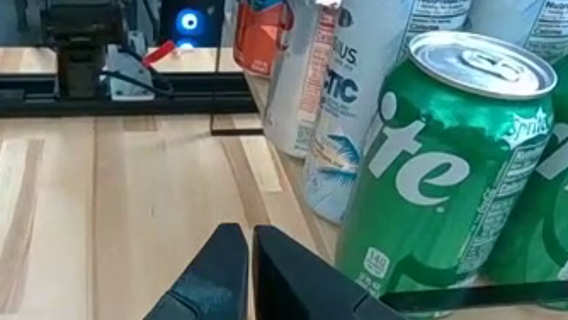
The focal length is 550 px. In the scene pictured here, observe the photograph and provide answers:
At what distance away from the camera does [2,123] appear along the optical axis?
0.588 meters

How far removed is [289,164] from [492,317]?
14.6 cm

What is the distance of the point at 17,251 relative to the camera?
0.445 metres

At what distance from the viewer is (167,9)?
6.474ft

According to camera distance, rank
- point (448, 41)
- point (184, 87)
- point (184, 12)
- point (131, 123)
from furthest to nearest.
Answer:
point (184, 12) > point (184, 87) > point (131, 123) > point (448, 41)

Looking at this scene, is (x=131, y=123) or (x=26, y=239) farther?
(x=131, y=123)

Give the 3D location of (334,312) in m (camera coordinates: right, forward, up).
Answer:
(0.006, 0.071, -0.019)

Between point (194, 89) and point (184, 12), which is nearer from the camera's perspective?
point (194, 89)

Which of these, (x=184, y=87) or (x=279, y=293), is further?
(x=184, y=87)

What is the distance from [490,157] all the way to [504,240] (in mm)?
78

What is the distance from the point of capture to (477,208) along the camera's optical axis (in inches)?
8.72

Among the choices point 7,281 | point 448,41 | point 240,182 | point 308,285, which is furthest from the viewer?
point 240,182

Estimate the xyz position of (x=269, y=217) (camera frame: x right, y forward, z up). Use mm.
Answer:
(-16, 536, -55)

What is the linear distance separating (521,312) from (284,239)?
0.223 meters

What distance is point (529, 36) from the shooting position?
26.2cm

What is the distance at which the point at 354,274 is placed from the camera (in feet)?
0.854

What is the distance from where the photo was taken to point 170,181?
1.818ft

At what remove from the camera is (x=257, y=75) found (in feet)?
1.449

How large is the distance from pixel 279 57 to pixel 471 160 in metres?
0.159

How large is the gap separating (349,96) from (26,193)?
1.204 feet

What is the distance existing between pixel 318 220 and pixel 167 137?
1.123ft

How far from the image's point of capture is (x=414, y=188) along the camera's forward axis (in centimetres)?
22.1

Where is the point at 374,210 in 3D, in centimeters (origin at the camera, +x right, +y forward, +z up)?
(3.7, 24.0, -2.1)
